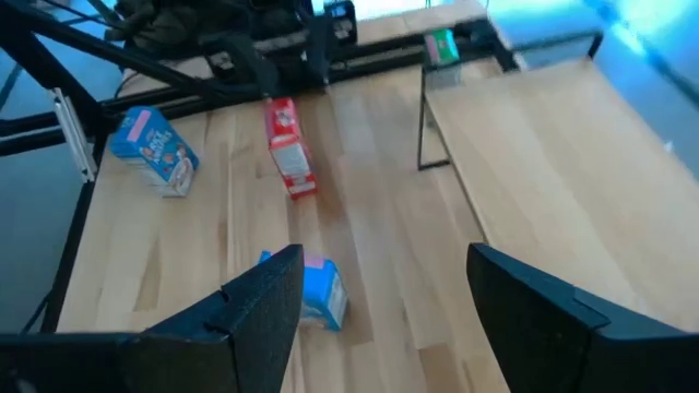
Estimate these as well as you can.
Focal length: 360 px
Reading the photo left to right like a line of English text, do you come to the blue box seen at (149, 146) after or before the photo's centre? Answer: before
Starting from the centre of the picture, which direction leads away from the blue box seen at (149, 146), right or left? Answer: right
